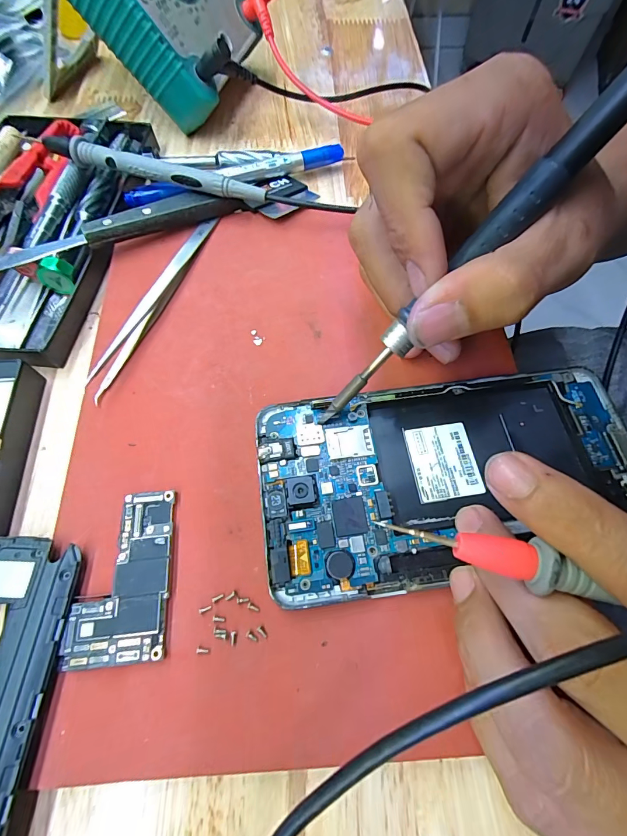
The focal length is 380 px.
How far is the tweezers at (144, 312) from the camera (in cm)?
18.5
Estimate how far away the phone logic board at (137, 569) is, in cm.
13.3
